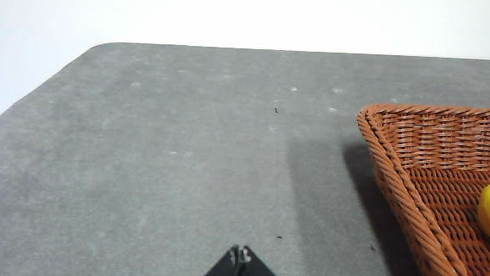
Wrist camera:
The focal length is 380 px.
**Toward which side of the picture must the lemon located at (484, 211) be pushed to come into line with the gripper? Format: JSON**
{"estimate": "left"}

**Move the brown wicker basket located at (436, 154), not the camera: which way, horizontally, gets it centred in the image? Format: JSON**
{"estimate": "left"}

**To head to the lemon located at (484, 211), should the brown wicker basket located at (436, 154) move down or up in the image? Format: JSON**
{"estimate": "down"}

